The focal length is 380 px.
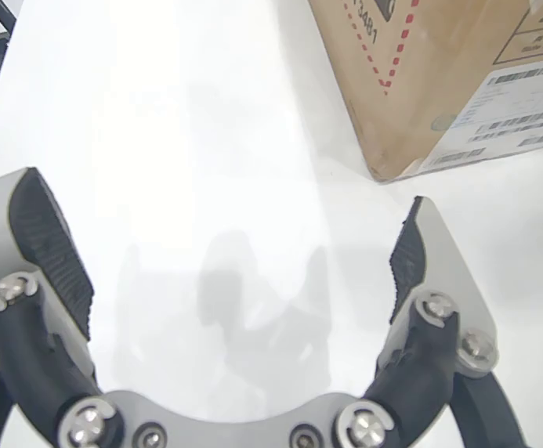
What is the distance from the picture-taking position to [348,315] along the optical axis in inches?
8.47

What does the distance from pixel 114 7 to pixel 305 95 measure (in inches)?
7.89

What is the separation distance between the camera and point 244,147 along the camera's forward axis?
0.251m

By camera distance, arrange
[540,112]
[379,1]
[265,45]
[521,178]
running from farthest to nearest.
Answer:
[265,45]
[521,178]
[540,112]
[379,1]

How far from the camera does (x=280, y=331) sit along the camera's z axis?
0.212 m

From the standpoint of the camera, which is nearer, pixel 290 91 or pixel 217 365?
pixel 217 365

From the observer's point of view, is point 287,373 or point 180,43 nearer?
point 287,373

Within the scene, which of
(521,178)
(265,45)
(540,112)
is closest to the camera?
(540,112)

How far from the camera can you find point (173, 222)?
233 millimetres

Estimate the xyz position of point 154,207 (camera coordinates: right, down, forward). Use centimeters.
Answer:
(-7.5, -1.0, 23.7)

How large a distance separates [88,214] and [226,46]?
170 mm

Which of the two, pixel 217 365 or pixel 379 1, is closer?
pixel 379 1

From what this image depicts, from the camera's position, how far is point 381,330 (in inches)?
8.39

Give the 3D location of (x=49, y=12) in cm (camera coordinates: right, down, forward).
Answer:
(-20.8, -19.8, 30.7)

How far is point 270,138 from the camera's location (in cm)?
25.4

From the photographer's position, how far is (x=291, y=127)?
0.257 metres

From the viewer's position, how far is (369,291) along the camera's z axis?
21.9 cm

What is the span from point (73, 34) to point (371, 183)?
0.284 meters

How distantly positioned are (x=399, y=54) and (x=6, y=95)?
0.303 meters

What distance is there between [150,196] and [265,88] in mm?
116

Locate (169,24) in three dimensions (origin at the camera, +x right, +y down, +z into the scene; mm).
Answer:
(-86, -172, 297)

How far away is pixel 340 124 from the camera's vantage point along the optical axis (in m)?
0.256

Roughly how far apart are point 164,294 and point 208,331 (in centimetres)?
3.3
